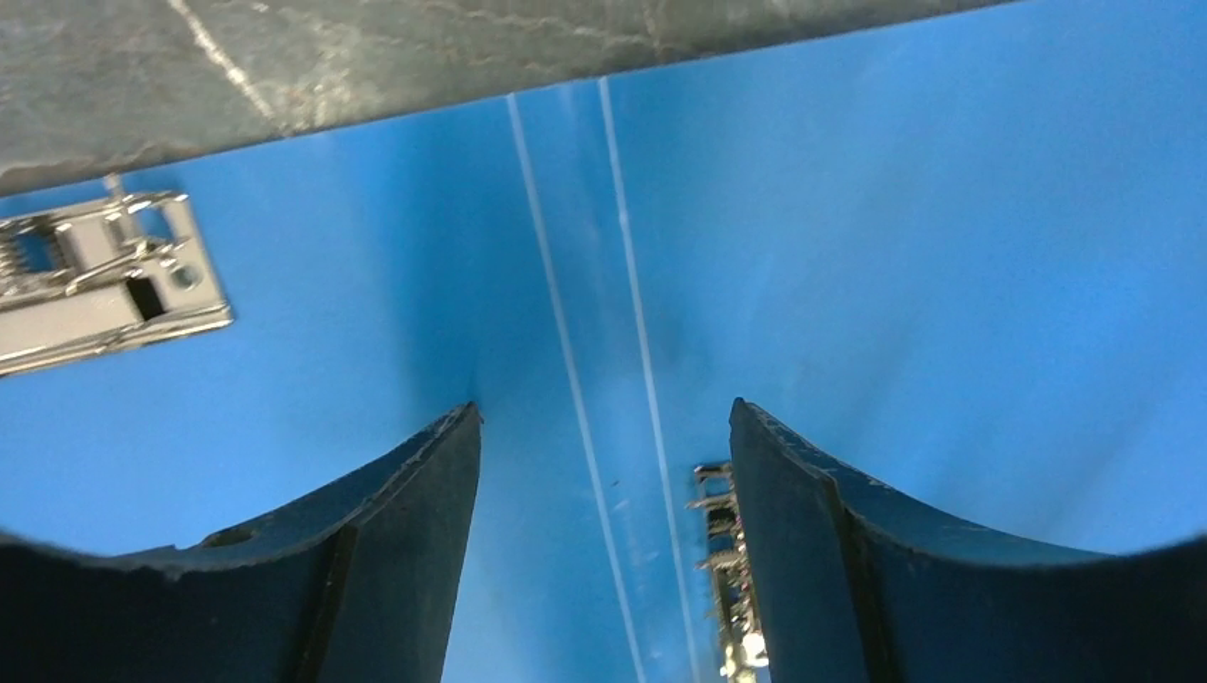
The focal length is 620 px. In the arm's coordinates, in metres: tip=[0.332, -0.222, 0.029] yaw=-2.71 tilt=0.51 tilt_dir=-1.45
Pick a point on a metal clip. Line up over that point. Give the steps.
Metal clip: pixel (111, 288)
Going straight down, the gripper lands at: (595, 390)
Gap right in the image ~ -0.106 m
Gap up in the image ~ 0.036 m
Image right, in the arm's axes = (cos(yaw), sin(yaw)) = (cos(-2.71), sin(-2.71)) = (-0.908, -0.418)
Image up, in the arm's axes = (-sin(yaw), cos(yaw)) = (0.418, -0.908)
Move = gap right * image right + gap up * image up = -0.106 * (-0.908, -0.418) + 0.036 * (0.418, -0.908) = (0.111, 0.012) m
Target = tip + move = (0.332, -0.222) + (0.111, 0.012) = (0.443, -0.210) m
Length of the move = sqrt(0.111**2 + 0.012**2) = 0.112 m
Lined up to begin with (within 0.02 m)? 0.112 >= 0.02, so no
